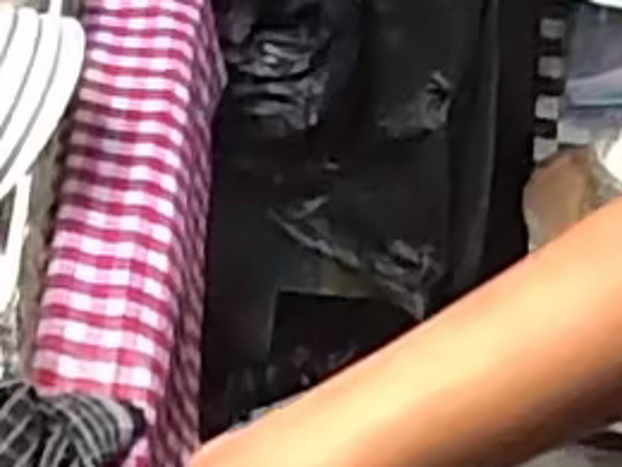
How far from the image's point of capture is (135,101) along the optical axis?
103.1cm

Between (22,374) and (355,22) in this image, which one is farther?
(355,22)

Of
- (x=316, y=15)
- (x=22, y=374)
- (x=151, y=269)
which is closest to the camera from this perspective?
(x=22, y=374)

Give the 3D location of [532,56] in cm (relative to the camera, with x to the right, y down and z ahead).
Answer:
(27.3, -21.8, 170.7)

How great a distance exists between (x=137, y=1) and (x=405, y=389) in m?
0.75

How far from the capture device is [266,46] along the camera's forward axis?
126.4cm

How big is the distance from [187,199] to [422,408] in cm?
58.0

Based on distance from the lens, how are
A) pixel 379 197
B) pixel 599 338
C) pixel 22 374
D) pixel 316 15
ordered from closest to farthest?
pixel 599 338
pixel 22 374
pixel 316 15
pixel 379 197

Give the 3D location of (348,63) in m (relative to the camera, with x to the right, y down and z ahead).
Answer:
(0.034, -0.156, 1.269)

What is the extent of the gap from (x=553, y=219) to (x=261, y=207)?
1.082 ft

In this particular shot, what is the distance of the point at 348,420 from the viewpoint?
1.439 feet

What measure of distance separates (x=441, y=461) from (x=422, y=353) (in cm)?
3.8

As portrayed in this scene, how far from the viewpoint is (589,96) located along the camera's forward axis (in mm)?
1604

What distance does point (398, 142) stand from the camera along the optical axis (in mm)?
1344

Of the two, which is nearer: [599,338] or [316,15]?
[599,338]

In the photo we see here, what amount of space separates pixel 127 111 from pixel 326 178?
37.6 cm

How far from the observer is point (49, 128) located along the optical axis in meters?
0.91

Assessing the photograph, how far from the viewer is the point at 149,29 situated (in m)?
1.11

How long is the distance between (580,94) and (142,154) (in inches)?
29.63

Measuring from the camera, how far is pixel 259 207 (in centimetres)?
140.6

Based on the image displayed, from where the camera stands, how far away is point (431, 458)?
437 millimetres

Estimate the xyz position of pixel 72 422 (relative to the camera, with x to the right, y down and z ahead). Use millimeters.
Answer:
(-136, 108, 800)

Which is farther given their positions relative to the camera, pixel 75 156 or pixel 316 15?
pixel 316 15
